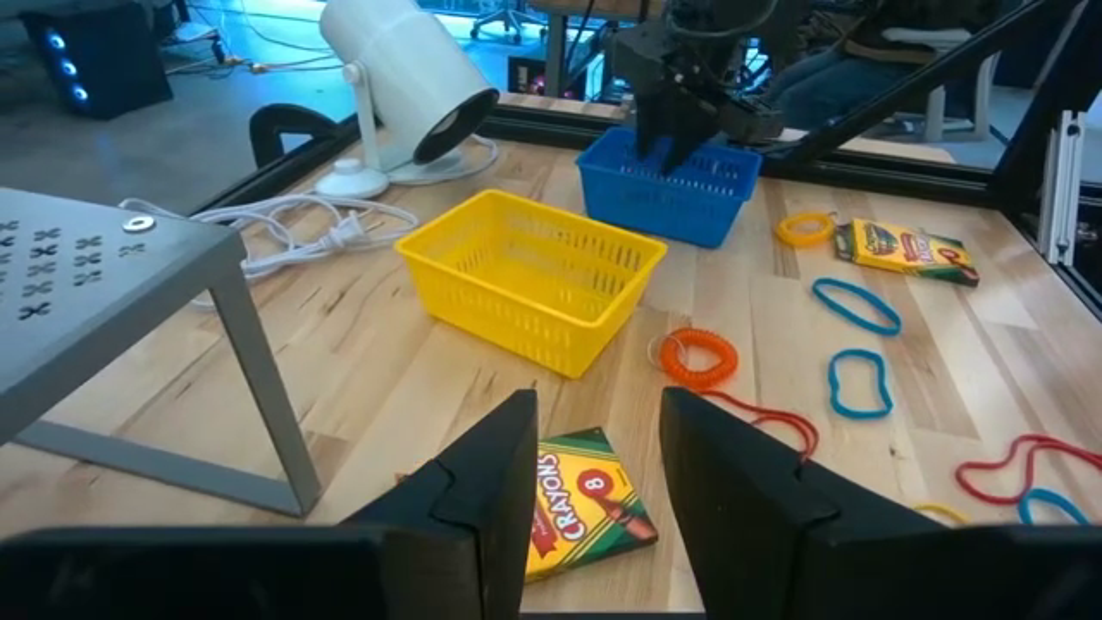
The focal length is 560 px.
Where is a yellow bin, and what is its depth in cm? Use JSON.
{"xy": [529, 272], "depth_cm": 44.5}
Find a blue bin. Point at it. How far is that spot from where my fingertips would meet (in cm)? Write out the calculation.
Where the fingertips would meet: pixel (606, 413), depth ~ 11.0 cm
Blue bin: pixel (682, 205), depth ~ 48.3 cm
Ahead = object depth - fingertip depth = 48.3 - 11.0 = 37.3 cm
Right of the fingertips ~ 10.1 cm
Down from the fingertips ~ -11.4 cm
Total distance = sqrt(ahead**2 + right**2 + down**2) = sqrt(37.3**2 + 10.1**2 + (-11.4)**2) = 40.3 cm
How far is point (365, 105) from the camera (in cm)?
52.1
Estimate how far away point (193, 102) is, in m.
3.186
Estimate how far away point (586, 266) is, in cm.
41.8
